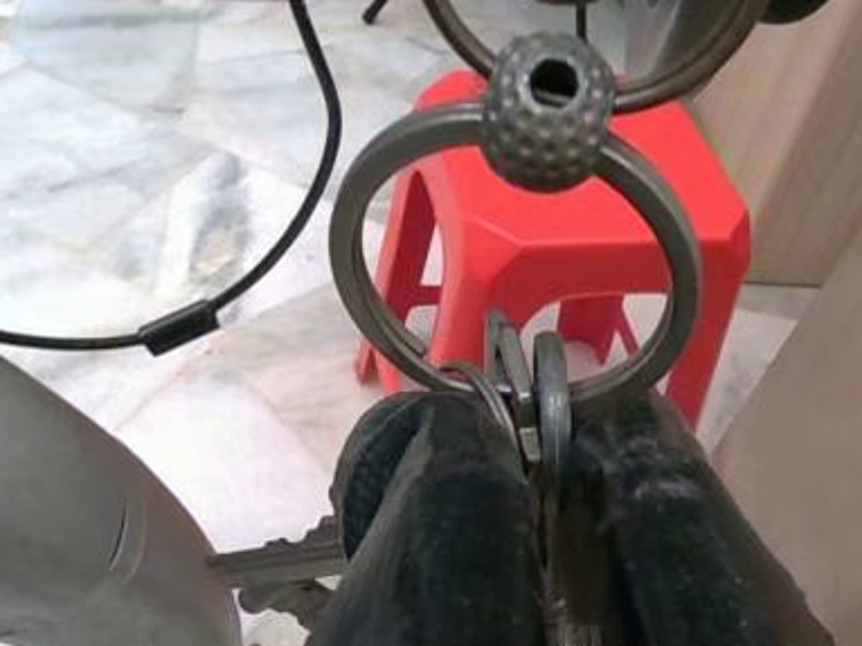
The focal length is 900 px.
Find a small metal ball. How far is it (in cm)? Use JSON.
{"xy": [548, 113], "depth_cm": 7.1}
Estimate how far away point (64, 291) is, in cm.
114.7
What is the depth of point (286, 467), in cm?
99.3
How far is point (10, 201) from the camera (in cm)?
124.1
